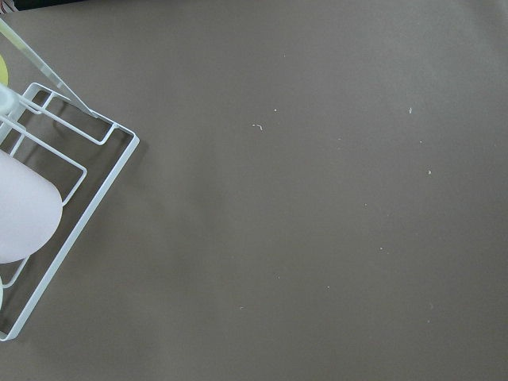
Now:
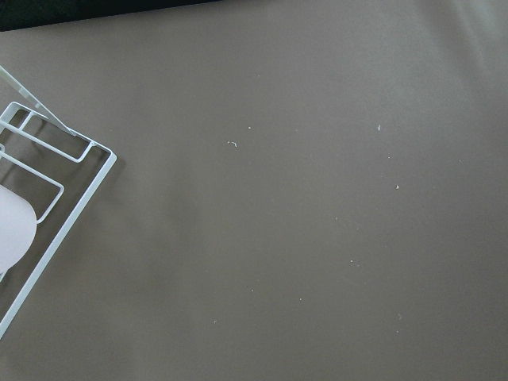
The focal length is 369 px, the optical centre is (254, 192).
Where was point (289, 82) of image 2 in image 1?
[316, 62]
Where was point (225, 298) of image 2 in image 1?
[251, 284]
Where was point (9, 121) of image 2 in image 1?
[32, 100]
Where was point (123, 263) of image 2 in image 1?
[147, 247]
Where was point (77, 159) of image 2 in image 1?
[99, 142]
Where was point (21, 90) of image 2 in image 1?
[43, 69]
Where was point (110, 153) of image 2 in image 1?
[133, 136]
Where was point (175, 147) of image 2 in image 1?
[199, 129]
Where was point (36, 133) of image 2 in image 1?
[58, 114]
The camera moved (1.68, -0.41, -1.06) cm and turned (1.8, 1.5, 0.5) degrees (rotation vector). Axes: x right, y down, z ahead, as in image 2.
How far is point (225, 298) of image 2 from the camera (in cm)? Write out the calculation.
Same point in image 1: (251, 284)
Lens distortion: small
Without the rotation = (251, 284) rotated by (-1.8, -1.5, -0.5) degrees = (242, 297)
Parallax in x = 242 - 225 = 17 px
Pixels from centre = 242 - 254 = -12 px
Depth = (focal length * move right - pixels from centre * move ahead) / parallax = (369 * 1.68 - (-12) * (-1.06)) / 17 = (619.92 - 12.72) / 17 = 607.2 / 17 = 35.7 cm
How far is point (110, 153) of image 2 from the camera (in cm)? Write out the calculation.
Same point in image 1: (133, 136)
Lens distortion: small
Without the rotation = (133, 136) rotated by (-1.8, -1.5, -0.5) degrees = (122, 148)
Parallax in x = 122 - 110 = 12 px
Pixels from centre = 122 - 254 = -132 px
Depth = (focal length * move right - pixels from centre * move ahead) / parallax = (369 * 1.68 - (-132) * (-1.06)) / 12 = (619.92 - 139.92) / 12 = 480 / 12 = 40.0 cm
